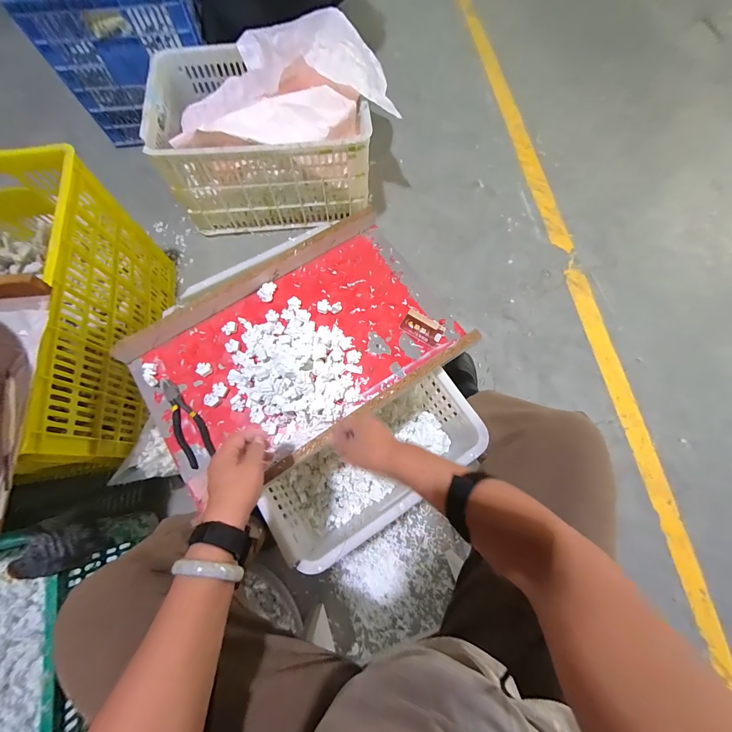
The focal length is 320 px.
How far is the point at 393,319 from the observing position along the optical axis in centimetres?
67.0

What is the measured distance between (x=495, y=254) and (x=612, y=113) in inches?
33.95

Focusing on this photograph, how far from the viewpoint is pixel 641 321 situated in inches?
38.79

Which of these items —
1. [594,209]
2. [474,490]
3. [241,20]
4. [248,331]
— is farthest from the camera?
[594,209]

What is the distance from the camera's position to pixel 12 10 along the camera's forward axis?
80.5 cm

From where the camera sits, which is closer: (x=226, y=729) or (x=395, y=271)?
(x=226, y=729)

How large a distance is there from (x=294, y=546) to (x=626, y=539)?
930mm

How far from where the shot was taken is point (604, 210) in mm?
1187

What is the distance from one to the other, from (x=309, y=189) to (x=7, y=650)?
4.199 ft

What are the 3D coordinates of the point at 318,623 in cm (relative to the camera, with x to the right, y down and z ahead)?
(-11.2, 61.2, 76.2)

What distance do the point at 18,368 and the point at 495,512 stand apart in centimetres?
72.7

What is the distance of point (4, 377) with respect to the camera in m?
0.514

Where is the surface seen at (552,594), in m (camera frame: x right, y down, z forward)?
(0.147, 0.180, 0.253)

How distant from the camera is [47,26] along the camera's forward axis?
33.96 inches

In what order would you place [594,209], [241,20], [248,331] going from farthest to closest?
[594,209] > [241,20] > [248,331]

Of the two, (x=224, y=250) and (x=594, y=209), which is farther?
(x=594, y=209)

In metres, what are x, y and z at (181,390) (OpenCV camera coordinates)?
(-0.354, 0.048, 0.615)

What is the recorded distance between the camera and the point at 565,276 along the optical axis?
3.545 feet

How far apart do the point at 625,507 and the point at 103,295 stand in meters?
1.482

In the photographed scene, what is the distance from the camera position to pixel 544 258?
1103 mm

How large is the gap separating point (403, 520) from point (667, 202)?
1481 millimetres

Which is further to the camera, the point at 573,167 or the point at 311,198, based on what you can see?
the point at 573,167

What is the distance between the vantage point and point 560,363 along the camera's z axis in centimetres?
95.9
